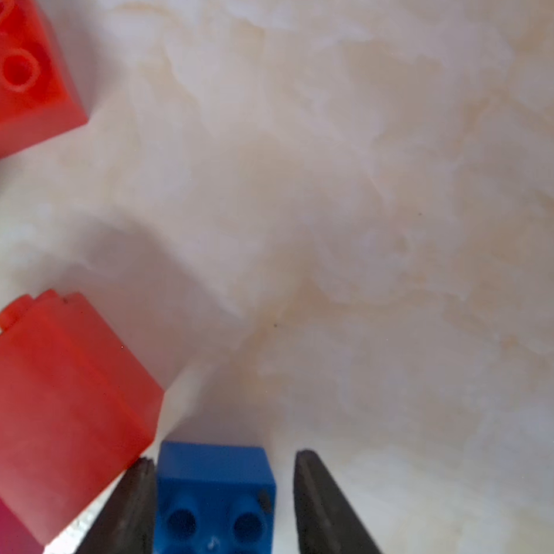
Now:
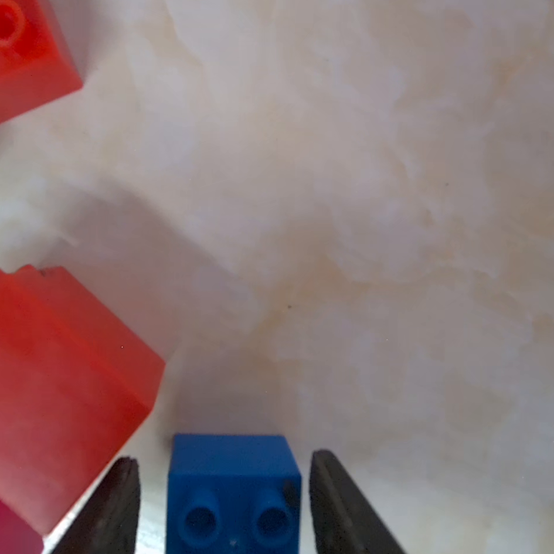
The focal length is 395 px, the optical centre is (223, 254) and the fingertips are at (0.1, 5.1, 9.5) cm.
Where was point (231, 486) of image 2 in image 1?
[211, 491]
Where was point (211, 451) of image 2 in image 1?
[195, 459]
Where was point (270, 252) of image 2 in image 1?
[258, 275]
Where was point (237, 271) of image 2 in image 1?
[227, 292]
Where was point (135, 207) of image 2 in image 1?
[138, 233]
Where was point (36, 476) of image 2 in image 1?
[41, 489]
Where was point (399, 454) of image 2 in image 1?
[376, 462]
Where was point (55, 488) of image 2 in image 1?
[58, 502]
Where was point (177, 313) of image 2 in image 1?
[172, 332]
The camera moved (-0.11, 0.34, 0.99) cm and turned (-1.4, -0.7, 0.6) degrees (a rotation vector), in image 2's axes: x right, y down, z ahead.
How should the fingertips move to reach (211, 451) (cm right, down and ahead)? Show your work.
Match in image 1: (195, 459)
Lens distortion: small
With the camera's turn undone = (195, 459) rotated by (1.4, 0.7, -0.6) degrees = (202, 447)
Shift in x = 202 - 211 = -9 px, too small to triangulate
Depth ≈ 10.1 cm
Right of the camera ≈ -0.3 cm
Down from the camera ≈ 4.7 cm
From the fingertips = (right, down, depth) - fingertips = (-0.3, 4.7, 10.1) - (0.1, 5.1, 9.5) = (-0.4, -0.4, 0.6) cm
Between the fingers? maybe
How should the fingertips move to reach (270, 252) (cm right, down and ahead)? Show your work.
Match in image 1: (258, 275)
Lens distortion: small, but non-square pixels can throw off triangulation
Depth ≈ 11.3 cm
Right of the camera = (x - centre x) × depth / focal length = (270 - 223) × 11.3 / 395 = 1.3 cm
Down from the camera = (y - centre y) × depth / focal length = (252 - 254) × 11.3 / 395 = -0.1 cm
From the fingertips = (right, down, depth) - fingertips = (1.3, -0.1, 11.3) - (0.1, 5.1, 9.5) = (1.2, -5.2, 1.8) cm
Between the fingers? no
